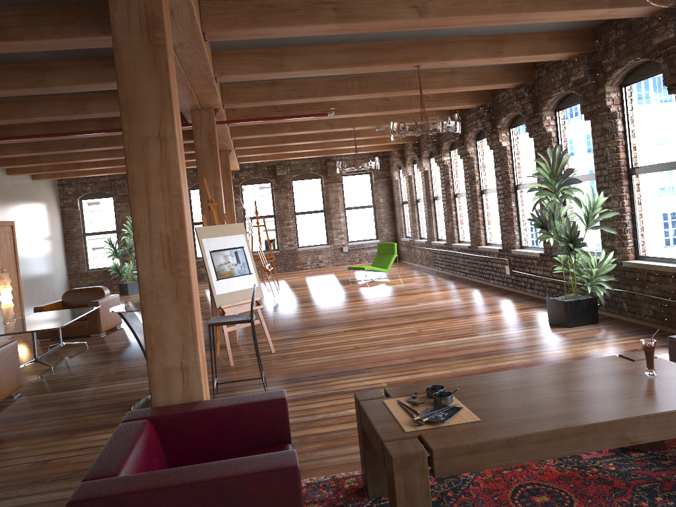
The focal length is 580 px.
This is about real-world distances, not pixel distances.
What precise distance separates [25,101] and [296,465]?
22.1 ft

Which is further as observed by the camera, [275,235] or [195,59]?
[275,235]

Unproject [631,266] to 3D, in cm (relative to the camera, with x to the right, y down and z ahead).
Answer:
(329, 45, 656)

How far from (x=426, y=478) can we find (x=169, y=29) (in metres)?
2.76

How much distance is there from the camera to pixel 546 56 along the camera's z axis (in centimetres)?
675

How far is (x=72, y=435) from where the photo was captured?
4673 mm

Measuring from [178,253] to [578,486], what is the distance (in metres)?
2.45

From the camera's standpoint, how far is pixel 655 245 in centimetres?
638

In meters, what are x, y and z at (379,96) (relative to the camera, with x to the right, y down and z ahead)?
(0.58, -1.80, 8.09)

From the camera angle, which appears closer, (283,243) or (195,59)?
(195,59)

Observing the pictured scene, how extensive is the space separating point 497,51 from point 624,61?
133 centimetres

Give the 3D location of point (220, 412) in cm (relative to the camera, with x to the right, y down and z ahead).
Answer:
(-62, 98, 307)

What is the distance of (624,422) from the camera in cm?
250

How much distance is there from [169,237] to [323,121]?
306 inches

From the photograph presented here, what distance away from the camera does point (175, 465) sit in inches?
120

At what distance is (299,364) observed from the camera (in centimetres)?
624

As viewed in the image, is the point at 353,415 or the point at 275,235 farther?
the point at 275,235

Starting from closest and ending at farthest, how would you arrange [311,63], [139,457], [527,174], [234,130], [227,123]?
1. [139,457]
2. [311,63]
3. [227,123]
4. [527,174]
5. [234,130]

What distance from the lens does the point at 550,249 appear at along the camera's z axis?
8344 mm

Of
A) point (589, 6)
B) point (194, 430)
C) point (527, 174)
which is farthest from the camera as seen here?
point (527, 174)

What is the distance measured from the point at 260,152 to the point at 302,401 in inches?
364

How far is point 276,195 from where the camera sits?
16932 millimetres

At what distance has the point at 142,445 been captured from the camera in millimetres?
2723
